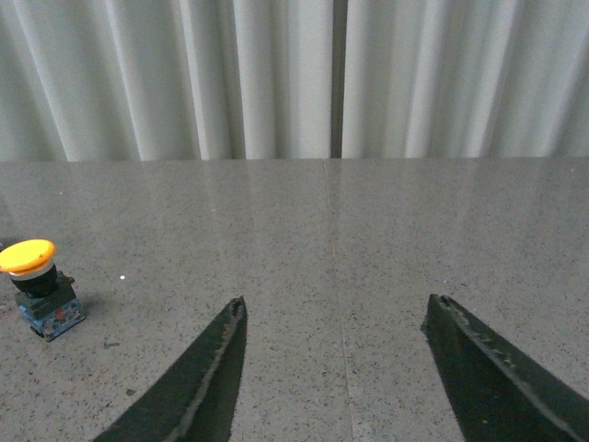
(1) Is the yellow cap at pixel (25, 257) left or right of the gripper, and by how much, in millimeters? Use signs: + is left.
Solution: 209
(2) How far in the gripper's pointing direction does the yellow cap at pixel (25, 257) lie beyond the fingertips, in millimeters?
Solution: 146
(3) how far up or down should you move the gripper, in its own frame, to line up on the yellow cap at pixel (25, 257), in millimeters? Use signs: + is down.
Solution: 87
